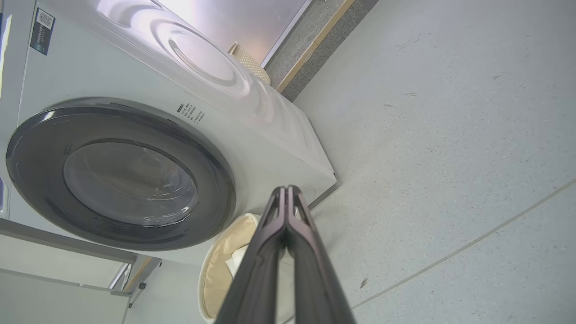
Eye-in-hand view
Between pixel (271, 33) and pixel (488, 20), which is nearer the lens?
pixel (488, 20)
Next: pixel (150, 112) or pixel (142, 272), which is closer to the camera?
pixel (150, 112)
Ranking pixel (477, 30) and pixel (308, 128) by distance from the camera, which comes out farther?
pixel (308, 128)
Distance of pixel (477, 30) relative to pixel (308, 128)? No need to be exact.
about 54 cm
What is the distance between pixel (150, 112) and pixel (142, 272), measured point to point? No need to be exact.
about 208 cm
